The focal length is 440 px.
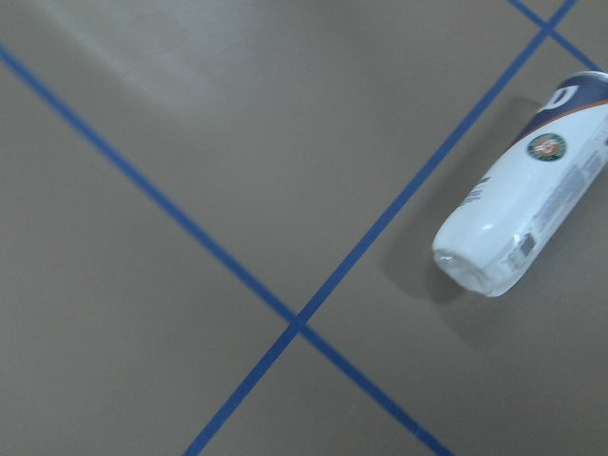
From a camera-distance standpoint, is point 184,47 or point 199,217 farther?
point 184,47

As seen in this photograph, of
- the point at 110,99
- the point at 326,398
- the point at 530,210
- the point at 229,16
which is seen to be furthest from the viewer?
the point at 229,16

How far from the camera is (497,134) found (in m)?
0.437

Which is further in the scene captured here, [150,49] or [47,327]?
[150,49]

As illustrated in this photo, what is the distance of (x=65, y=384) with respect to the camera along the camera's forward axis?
35.4 cm

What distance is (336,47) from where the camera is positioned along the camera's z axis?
43.6 cm

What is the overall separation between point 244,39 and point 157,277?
241 millimetres

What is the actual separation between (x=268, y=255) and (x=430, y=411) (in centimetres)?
19.5

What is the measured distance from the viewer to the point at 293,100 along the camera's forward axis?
0.420 meters

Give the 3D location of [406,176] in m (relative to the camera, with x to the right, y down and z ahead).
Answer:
(0.097, -0.051, 0.419)

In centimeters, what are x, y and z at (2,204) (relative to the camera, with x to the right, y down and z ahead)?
(-25.7, -2.1, 37.4)

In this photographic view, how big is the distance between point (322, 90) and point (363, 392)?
28.0 centimetres

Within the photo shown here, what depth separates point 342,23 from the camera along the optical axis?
441 mm

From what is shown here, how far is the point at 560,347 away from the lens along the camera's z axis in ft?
1.322

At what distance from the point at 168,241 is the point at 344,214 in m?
0.158

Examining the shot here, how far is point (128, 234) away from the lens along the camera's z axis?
38.1cm

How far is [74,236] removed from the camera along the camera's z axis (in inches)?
14.81

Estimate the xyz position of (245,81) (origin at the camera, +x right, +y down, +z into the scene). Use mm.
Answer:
(-56, -141, 419)

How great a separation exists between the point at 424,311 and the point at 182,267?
0.712ft

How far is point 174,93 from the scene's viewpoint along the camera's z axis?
409 mm

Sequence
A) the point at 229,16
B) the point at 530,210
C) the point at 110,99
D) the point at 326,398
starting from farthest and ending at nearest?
the point at 229,16, the point at 110,99, the point at 326,398, the point at 530,210

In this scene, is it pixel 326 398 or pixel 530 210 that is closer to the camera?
pixel 530 210

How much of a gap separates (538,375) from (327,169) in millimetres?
267
